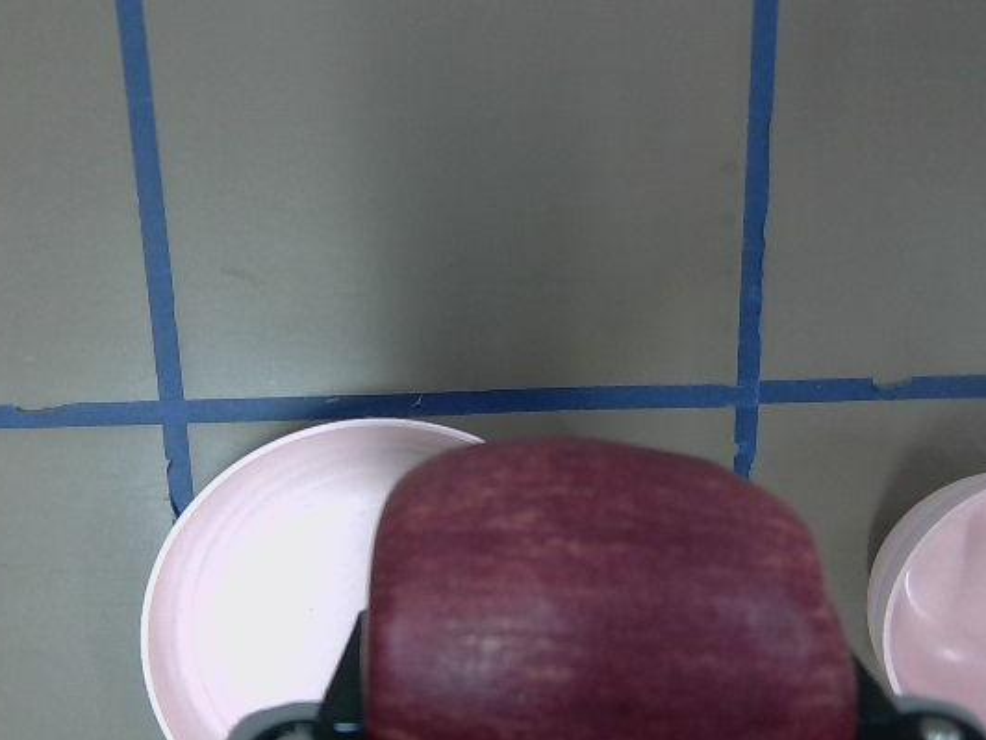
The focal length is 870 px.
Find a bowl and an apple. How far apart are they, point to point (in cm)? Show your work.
Bowl: at (258, 579), depth ≈ 37.1 cm
Apple: at (612, 694), depth ≈ 11.4 cm
Offset across the image ≈ 12.8 cm
Depth offset = 37.1 - 11.4 = 25.7 cm
Straight-line distance = sqrt(offset across the image^2 + depth offset^2) = sqrt(12.8^2 + 25.7^2) = 28.7 cm
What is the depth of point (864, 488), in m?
0.39
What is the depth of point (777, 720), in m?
0.12
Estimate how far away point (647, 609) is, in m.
0.12
